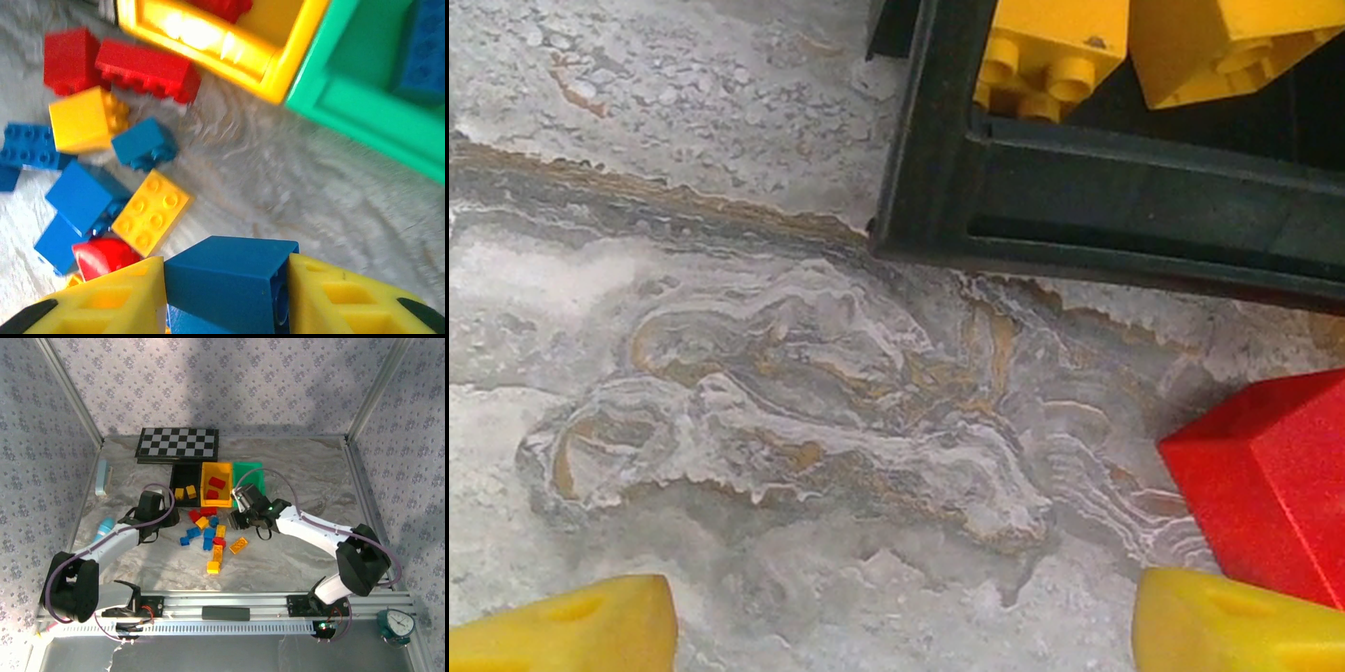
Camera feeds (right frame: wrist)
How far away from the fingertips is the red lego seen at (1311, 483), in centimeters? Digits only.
9.0
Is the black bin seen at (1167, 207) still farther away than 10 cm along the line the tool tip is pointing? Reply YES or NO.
NO
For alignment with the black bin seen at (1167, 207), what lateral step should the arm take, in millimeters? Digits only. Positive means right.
48
